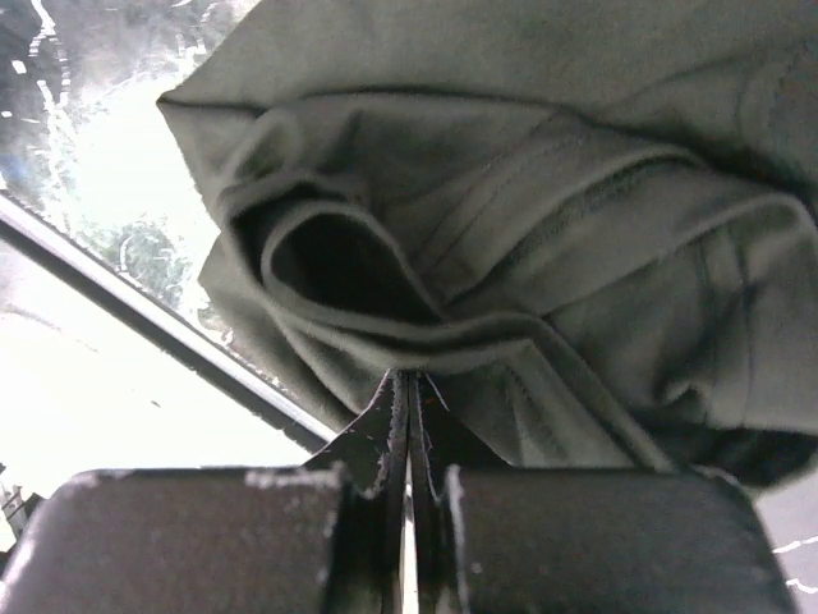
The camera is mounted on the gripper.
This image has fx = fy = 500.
Operator: How far left or right of the fingertips is the cloth at x=543, y=204, in cm? Answer in JSON. Positive means right.
Robot: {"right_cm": 3.4}
Operator: How much reach is still needed along the approach axis to get level with the cloth at x=543, y=204, in cm? Answer in JSON.
Robot: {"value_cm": 1.8}
